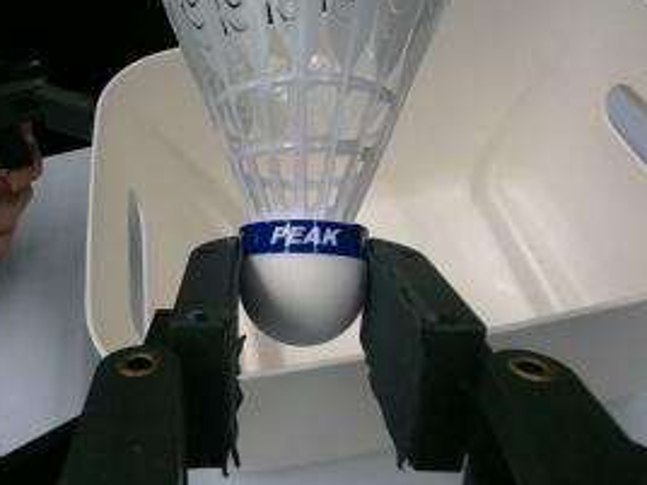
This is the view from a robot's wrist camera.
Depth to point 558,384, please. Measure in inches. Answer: 2.7
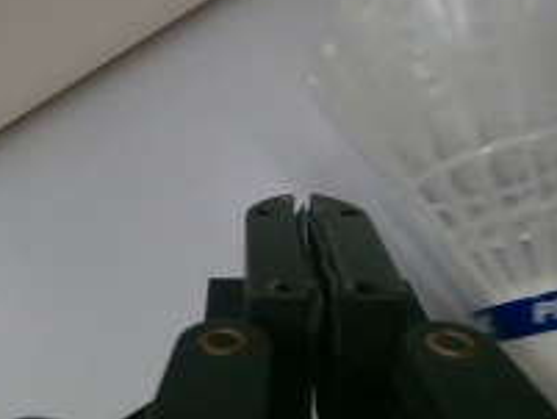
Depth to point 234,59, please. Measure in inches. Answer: 6.9
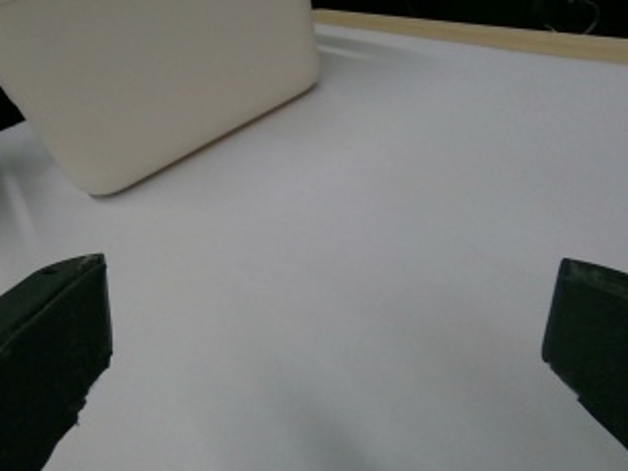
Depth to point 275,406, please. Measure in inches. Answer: 7.4
